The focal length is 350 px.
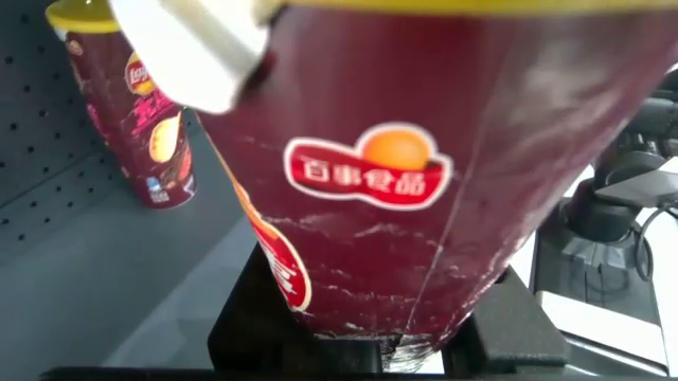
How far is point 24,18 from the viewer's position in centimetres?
27.5

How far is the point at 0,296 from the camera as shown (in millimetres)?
283

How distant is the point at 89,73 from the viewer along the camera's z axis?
0.889 ft

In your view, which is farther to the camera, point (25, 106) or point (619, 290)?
point (619, 290)

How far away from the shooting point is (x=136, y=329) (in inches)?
11.24

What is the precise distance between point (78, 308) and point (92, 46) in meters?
0.21

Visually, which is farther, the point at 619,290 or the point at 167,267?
the point at 619,290

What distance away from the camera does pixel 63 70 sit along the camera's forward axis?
1.014 feet

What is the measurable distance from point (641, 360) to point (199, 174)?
556 mm

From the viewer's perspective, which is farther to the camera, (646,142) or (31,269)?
(646,142)

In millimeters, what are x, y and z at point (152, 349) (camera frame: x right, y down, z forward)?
(-151, 125, 276)

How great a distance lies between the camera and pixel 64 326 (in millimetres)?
277

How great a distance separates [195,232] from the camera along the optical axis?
36.6cm

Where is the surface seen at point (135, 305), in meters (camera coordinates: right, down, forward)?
(-0.178, 0.097, 0.299)

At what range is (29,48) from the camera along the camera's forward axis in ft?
0.93

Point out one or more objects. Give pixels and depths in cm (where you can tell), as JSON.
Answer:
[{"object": "small can", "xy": [138, 116], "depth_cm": 30.7}, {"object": "held can", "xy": [424, 180]}]

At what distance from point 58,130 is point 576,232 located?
663 mm

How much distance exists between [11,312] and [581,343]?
1.838 ft
